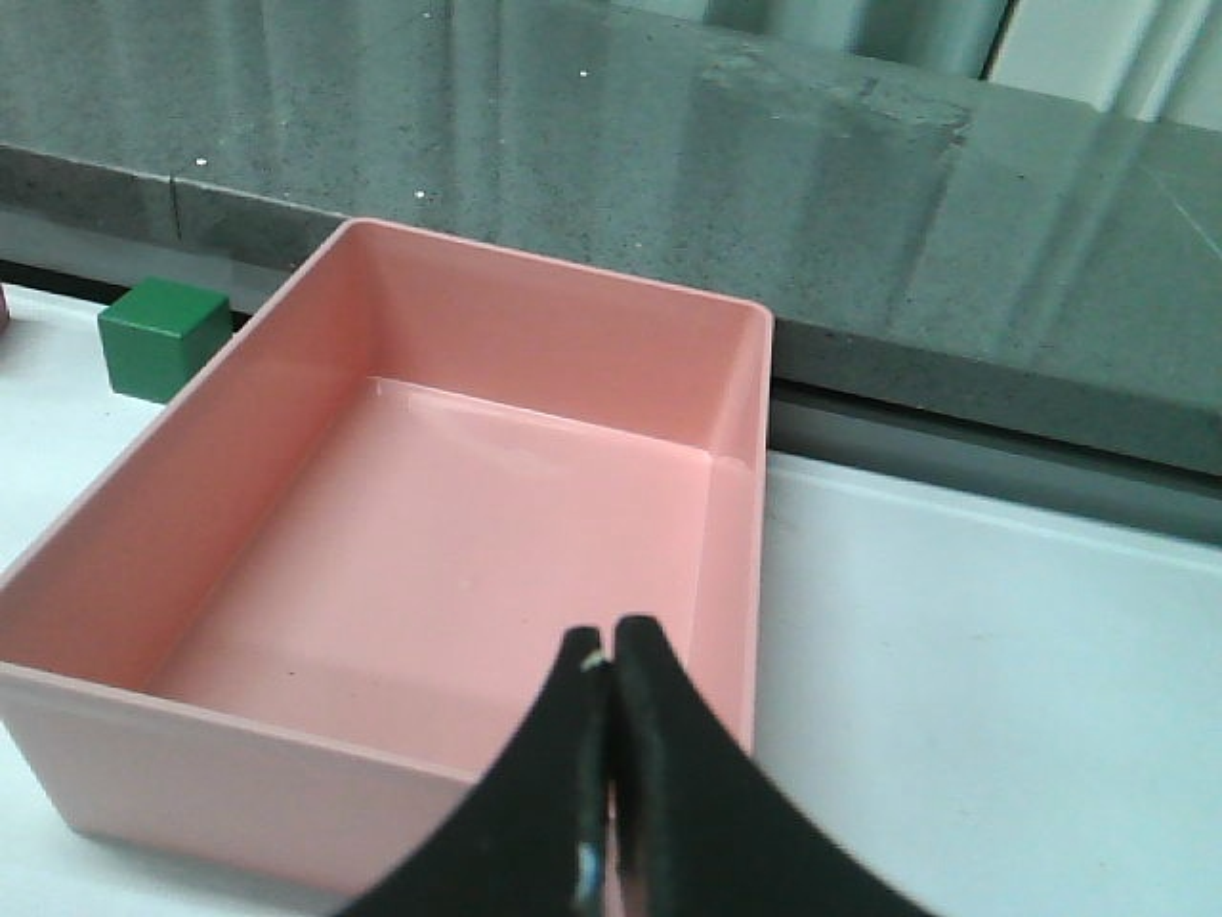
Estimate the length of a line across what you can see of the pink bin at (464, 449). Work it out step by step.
Actual span ≈ 23.6 cm
Opposite edges: (84, 496), (756, 642)
Apparent span = √((756 - 84)² + (642 - 496)²) = 688 px
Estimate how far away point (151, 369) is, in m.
0.514
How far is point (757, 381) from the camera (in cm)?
48.5
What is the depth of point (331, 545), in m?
0.455
